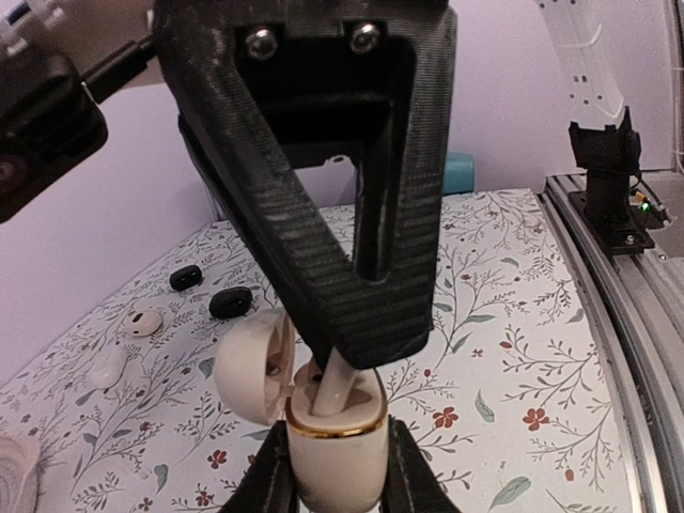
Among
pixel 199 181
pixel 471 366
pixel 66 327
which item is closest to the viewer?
pixel 471 366

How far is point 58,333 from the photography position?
470 millimetres

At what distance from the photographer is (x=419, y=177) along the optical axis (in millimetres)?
66

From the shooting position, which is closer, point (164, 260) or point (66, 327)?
point (66, 327)

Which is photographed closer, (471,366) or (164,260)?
(471,366)

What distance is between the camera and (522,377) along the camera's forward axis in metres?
0.236

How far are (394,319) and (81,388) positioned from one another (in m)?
0.440

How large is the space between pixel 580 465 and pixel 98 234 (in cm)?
72.3

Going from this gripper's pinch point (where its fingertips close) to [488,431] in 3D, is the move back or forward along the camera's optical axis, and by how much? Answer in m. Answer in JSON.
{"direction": "forward", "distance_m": 0.112}

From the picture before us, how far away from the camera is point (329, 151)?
96 mm

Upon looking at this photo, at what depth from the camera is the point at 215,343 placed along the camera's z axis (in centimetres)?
37.4

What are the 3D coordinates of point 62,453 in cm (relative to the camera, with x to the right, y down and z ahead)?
(-26.5, 19.4, 24.2)

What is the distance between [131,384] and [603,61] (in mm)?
593

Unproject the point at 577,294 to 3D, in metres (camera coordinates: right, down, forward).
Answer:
(0.232, 0.042, 0.301)

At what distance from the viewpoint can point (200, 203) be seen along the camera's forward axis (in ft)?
2.700

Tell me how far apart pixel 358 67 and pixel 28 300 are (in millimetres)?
614

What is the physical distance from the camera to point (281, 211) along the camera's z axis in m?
0.060

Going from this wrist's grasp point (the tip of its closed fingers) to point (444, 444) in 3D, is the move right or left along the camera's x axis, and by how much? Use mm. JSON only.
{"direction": "right", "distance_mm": 68}

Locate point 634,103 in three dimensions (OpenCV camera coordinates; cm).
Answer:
(55.9, -28.0, 49.2)

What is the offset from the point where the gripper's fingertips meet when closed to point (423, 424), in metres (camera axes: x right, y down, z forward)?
(0.058, 0.067, 0.132)

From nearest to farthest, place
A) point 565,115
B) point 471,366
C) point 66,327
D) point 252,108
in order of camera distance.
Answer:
point 252,108
point 471,366
point 66,327
point 565,115

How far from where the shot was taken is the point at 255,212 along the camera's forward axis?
2.36 inches

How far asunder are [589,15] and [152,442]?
1.807ft

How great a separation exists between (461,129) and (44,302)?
2.575 ft

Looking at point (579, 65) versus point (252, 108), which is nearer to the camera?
point (252, 108)

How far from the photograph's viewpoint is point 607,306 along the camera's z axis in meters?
0.289

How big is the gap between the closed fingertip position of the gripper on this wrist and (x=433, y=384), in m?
0.186
